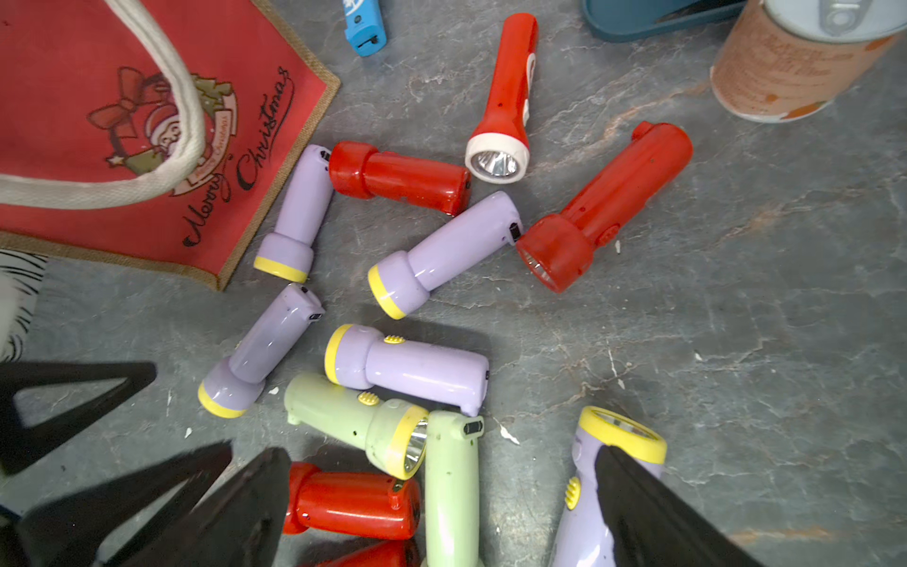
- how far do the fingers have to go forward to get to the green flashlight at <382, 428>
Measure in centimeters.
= 9.1
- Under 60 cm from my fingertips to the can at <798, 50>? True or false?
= true
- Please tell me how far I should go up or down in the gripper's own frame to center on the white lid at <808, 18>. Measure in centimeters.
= up: 12.9
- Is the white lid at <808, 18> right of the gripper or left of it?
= right
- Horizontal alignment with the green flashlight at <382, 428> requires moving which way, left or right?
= left
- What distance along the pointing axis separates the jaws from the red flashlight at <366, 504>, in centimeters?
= 7.1
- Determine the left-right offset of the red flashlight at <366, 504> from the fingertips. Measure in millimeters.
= left: 56
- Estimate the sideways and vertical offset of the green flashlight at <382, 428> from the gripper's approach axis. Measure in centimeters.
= left: 4.4 / down: 9.3
